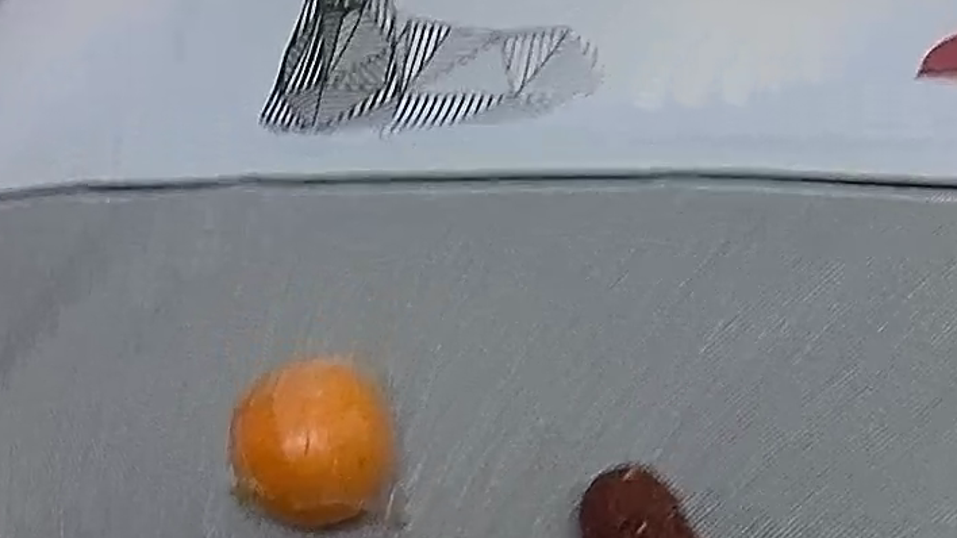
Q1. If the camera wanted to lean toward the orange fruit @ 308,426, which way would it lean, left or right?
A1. left

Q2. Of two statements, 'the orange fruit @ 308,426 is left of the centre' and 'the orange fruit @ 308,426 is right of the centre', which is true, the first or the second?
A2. the first

